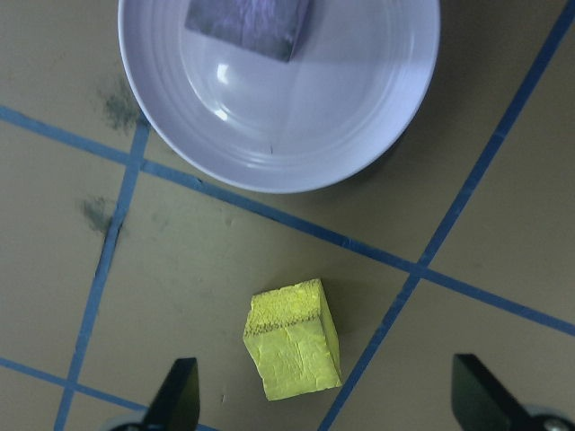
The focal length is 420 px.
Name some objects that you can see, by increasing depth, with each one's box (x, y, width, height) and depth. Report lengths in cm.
- purple cube: [186, 0, 123, 62]; 22.4 cm
- white bowl: [119, 0, 321, 193]; 28.4 cm
- yellow cube: [243, 279, 98, 121]; 29.6 cm

